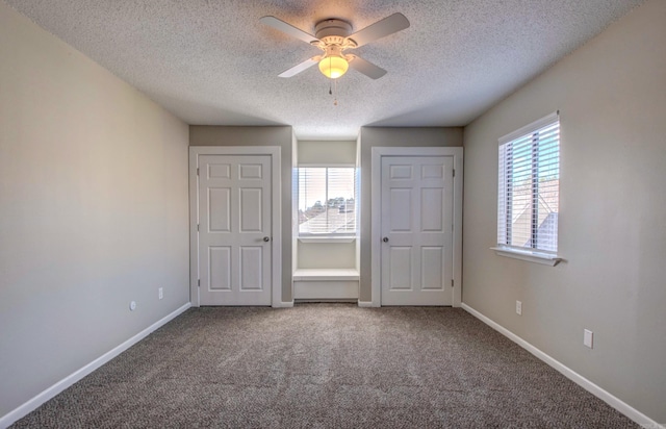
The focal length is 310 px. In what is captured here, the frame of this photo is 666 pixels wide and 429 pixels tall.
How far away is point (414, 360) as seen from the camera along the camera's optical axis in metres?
2.52

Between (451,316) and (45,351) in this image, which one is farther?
(451,316)

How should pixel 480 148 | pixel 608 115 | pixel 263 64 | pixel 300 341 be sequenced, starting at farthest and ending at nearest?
pixel 480 148 > pixel 300 341 > pixel 263 64 > pixel 608 115

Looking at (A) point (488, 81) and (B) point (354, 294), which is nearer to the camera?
(A) point (488, 81)

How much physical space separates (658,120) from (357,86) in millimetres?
2005

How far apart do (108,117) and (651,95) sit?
3.66 m

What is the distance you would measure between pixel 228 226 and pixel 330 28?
2.87m

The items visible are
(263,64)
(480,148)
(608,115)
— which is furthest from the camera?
(480,148)

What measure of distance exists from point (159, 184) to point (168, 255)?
31.0 inches

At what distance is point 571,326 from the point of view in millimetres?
2229

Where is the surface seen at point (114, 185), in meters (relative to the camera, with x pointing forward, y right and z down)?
(2.62, -1.82, -0.24)

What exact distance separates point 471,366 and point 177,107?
3720mm

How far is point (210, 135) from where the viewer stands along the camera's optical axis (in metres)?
4.03

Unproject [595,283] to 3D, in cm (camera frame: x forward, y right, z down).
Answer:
(203, 170, 45)

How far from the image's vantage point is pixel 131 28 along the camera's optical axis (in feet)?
6.41

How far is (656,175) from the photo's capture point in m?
1.67

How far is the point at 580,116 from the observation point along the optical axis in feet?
7.11

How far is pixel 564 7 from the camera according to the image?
1.74 meters

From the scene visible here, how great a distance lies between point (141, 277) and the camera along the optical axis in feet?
9.74

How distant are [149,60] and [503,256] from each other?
354 cm

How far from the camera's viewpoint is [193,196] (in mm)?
4012

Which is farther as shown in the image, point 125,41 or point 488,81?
point 488,81

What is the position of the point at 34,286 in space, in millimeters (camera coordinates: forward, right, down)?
(1904, -1813, 440)
